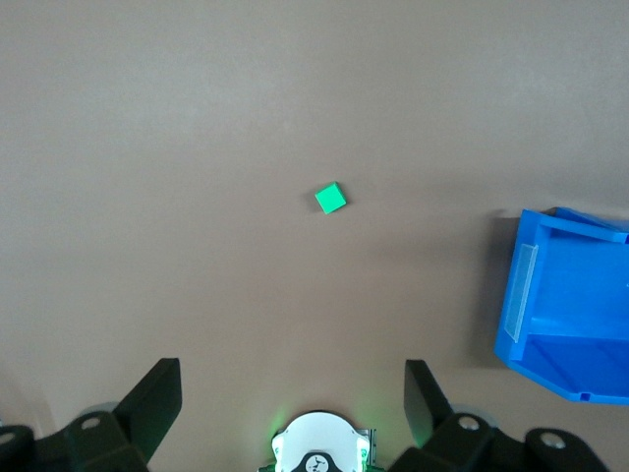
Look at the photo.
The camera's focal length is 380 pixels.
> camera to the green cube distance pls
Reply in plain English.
The depth is 58 centimeters.
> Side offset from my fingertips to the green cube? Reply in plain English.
3 centimeters right, approximately.
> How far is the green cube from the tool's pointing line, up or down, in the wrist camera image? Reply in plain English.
Go 9 centimeters up.
